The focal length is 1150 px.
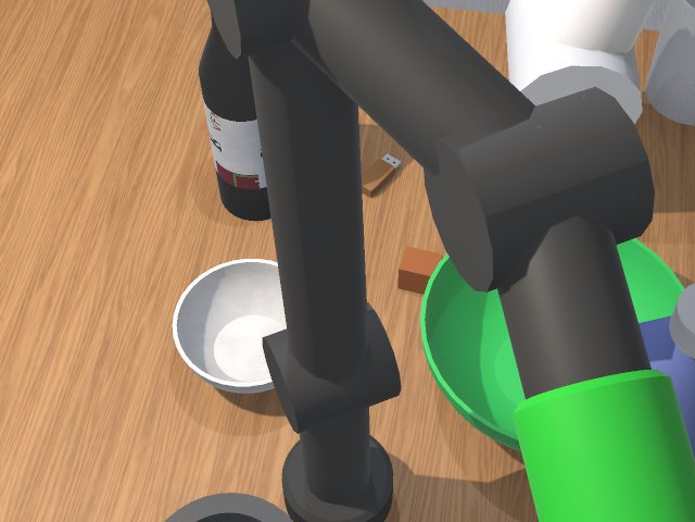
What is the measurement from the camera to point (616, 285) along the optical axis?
37.0 centimetres

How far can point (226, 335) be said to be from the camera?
2.734 ft

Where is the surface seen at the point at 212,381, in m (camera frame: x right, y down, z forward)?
(-0.090, 0.080, 0.770)

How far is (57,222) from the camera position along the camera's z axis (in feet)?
2.953

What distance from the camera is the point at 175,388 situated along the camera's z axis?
81.4cm

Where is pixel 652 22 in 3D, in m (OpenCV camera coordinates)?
(0.606, -0.474, 2.297)

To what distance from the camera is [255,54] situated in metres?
0.430

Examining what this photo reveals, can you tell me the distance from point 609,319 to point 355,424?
0.302 meters

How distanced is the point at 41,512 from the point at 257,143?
0.292 m

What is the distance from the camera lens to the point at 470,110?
0.379 m

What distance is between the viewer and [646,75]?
97.7cm

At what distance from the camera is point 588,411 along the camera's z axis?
0.350m

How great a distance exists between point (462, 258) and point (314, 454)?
0.304m

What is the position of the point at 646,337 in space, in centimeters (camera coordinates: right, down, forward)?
(13.3, 3.4, 51.2)

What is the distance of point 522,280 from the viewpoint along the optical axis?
0.372 m
